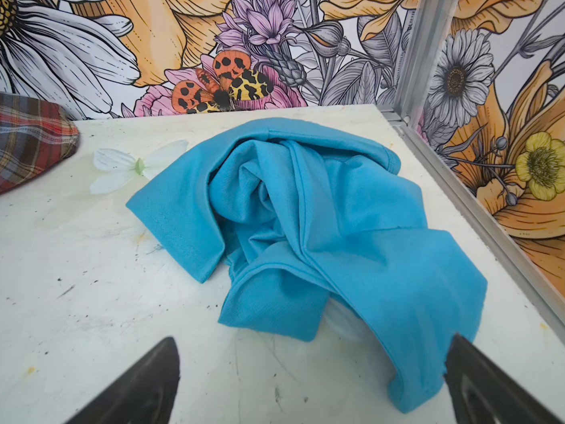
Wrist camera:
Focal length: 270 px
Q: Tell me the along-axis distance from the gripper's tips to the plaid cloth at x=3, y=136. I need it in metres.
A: About 0.213 metres, forward only.
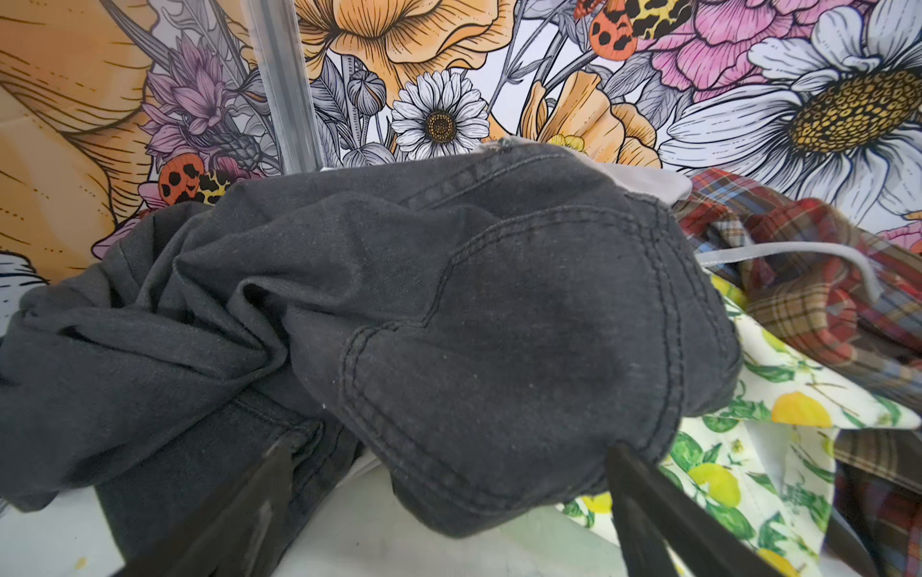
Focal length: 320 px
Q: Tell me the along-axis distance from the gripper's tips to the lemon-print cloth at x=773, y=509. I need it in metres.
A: About 0.043 metres, forward only.
